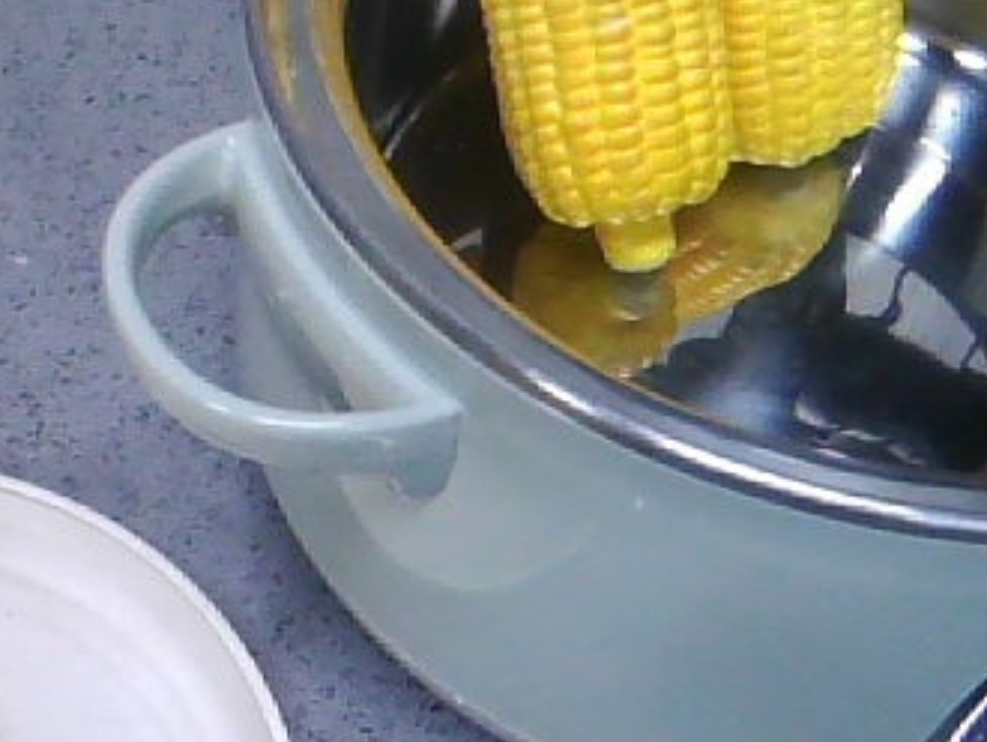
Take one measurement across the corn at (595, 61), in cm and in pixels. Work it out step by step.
Physical span ≈ 4.7 cm
Endpoints: (497, 75), (725, 43)
Span in the image = √((725 − 497)² + (75 − 43)²) = 230 px
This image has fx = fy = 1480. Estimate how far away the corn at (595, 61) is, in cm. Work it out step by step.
Depth = focal length × physical span / span in the image = 1480 × 4.7 / 230 = 30.2 cm
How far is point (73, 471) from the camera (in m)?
0.368
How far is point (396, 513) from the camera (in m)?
0.272
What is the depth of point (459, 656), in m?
0.288
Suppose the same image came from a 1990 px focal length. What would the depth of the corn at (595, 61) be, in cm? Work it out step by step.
Depth = focal length × physical span / span in the image = 1990 × 4.7 / 230 = 40.7 cm
